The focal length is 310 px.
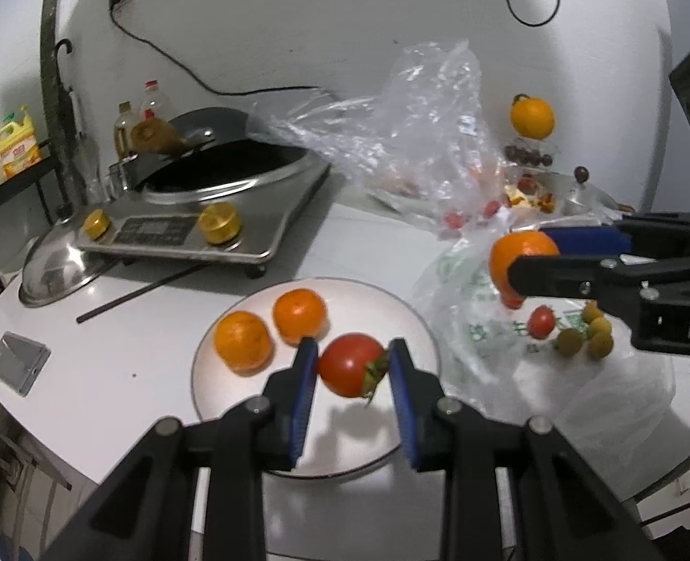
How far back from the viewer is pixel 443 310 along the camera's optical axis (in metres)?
0.262

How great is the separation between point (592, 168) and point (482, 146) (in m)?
0.534

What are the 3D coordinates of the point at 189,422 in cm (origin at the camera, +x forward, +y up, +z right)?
(19.2, -10.8, -11.8)

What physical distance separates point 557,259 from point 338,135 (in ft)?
1.362

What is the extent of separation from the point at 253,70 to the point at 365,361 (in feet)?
2.312

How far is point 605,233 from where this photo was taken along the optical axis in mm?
117

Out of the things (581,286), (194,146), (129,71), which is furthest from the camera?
(129,71)

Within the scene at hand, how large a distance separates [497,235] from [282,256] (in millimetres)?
257

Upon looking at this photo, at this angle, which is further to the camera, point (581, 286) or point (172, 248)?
point (172, 248)

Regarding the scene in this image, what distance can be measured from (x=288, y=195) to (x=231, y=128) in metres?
0.218

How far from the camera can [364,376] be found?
0.110m

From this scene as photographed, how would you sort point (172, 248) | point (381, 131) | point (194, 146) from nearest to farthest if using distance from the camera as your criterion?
1. point (172, 248)
2. point (381, 131)
3. point (194, 146)

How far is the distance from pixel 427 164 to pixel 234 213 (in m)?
0.257

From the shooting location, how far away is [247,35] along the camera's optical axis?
49.8cm

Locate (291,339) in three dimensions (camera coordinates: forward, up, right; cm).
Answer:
(23.2, -4.6, -4.2)

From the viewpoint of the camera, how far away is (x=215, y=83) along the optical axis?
0.567 meters

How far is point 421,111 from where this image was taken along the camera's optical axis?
0.330m

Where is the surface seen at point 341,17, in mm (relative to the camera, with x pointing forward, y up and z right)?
(471, 559, -10)

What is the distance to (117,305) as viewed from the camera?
302 mm

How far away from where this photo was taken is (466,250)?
301 mm

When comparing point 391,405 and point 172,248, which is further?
point 172,248

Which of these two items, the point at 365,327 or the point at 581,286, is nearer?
the point at 581,286

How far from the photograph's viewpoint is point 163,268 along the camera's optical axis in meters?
0.357
